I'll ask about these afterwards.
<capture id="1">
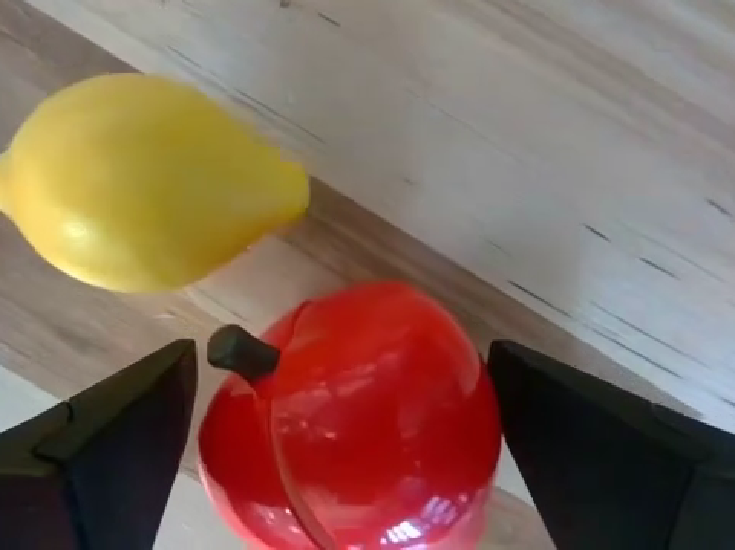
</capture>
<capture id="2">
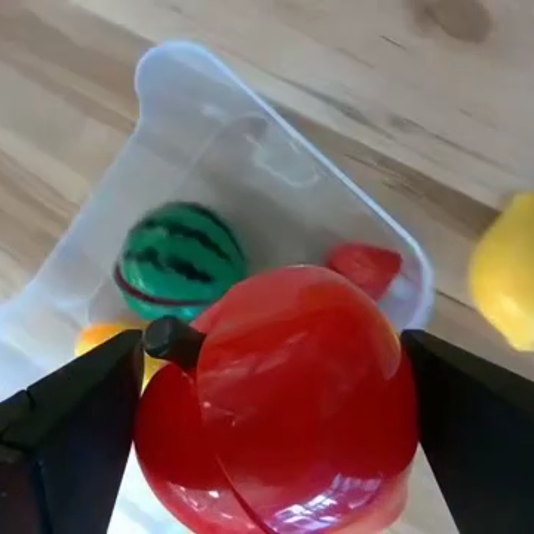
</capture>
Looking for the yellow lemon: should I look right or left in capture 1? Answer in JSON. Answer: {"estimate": "left"}
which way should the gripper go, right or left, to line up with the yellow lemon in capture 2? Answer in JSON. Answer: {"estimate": "right"}
